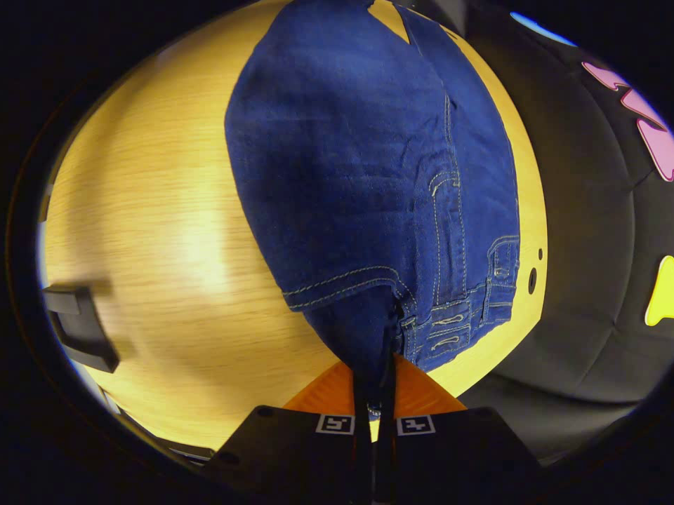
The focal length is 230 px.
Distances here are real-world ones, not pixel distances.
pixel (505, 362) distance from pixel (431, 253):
650 millimetres
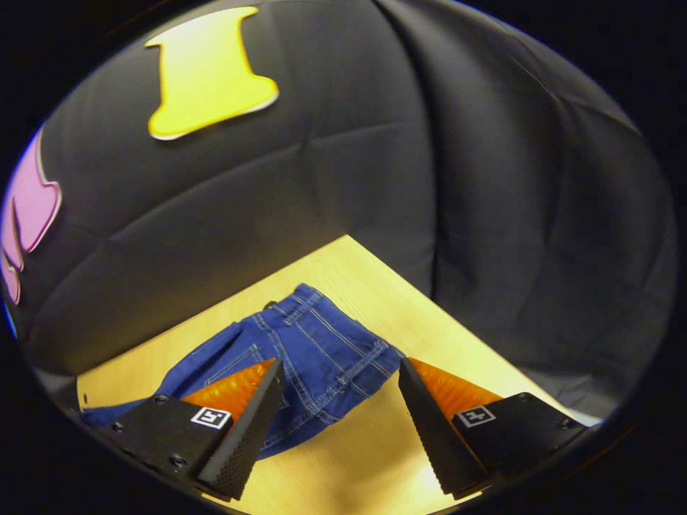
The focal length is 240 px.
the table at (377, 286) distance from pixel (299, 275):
113 millimetres
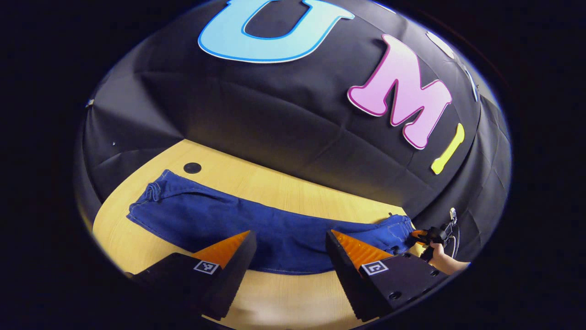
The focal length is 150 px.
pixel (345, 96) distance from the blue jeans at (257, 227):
378 millimetres
